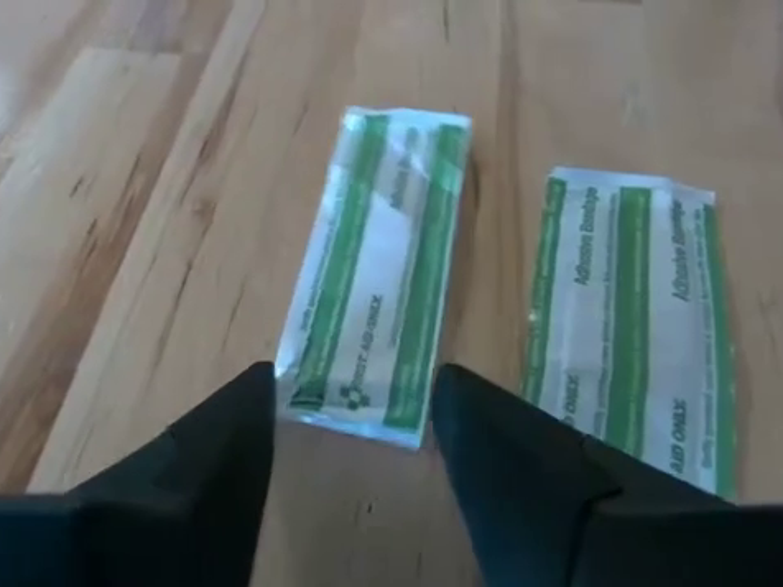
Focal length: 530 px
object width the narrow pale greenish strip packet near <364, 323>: 3 centimetres
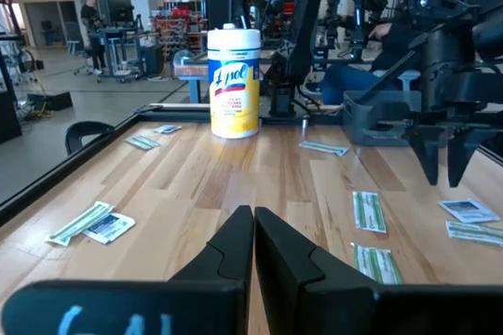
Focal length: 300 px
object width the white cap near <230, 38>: 5 centimetres
